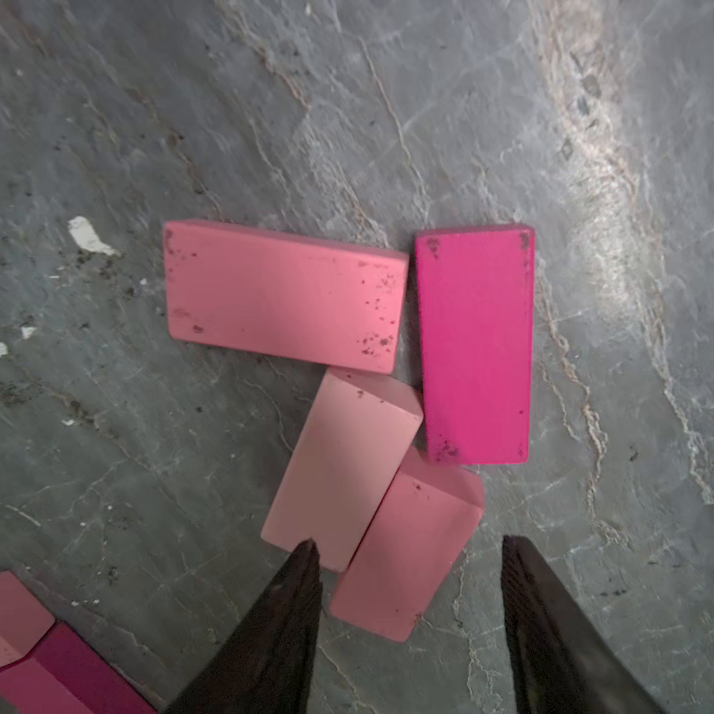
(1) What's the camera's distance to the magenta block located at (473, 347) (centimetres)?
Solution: Roughly 10 cm.
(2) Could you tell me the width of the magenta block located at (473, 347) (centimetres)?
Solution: About 3 cm.
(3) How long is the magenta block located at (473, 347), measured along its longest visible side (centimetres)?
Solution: That's around 6 cm.
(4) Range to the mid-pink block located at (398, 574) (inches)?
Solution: Maybe 5 in.
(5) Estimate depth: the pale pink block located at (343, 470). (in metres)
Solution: Approximately 0.12 m.
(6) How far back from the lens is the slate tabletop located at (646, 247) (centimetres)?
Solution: Roughly 11 cm.
